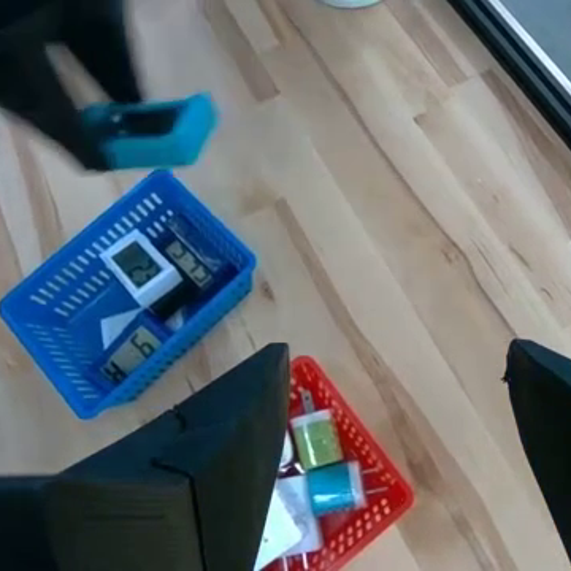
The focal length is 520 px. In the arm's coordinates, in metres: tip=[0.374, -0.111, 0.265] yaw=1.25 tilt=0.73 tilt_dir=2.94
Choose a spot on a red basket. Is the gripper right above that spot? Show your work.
Red basket: at (351, 528)
Where the gripper would land: (419, 450)
Error right in the image ~ -0.044 m
Error up in the image ~ -0.048 m
Image right, in the arm's axes = (cos(yaw), sin(yaw)) = (cos(1.25), sin(1.25)) = (0.315, 0.949)
Image up, in the arm's axes = (-sin(yaw), cos(yaw)) = (-0.949, 0.315)
Move = error right * image right + error up * image up = -0.044 * (0.315, 0.949) + (-0.048) * (-0.949, 0.315) = (0.032, -0.057) m
Target = tip + move = (0.374, -0.111) + (0.032, -0.057) = (0.406, -0.168) m
Length of the move = sqrt(0.032**2 + (-0.057)**2) = 0.065 m
Lined up (within 0.02 m)? 0.065 >= 0.02, so no
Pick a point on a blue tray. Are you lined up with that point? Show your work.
Blue tray: at (72, 294)
Where the gripper would land: (419, 450)
Error right in the image ~ -0.261 m
Error up in the image ~ 0.113 m
Image right, in the arm's axes = (cos(yaw), sin(yaw)) = (cos(1.25), sin(1.25)) = (0.315, 0.949)
Image up, in the arm's axes = (-sin(yaw), cos(yaw)) = (-0.949, 0.315)
Move = error right * image right + error up * image up = -0.261 * (0.315, 0.949) + 0.113 * (-0.949, 0.315) = (-0.189, -0.212) m
Target = tip + move = (0.374, -0.111) + (-0.189, -0.212) = (0.185, -0.323) m
Length of the move = sqrt((-0.189)**2 + (-0.212)**2) = 0.284 m
Lined up (within 0.02 m)? 0.284 >= 0.02, so no
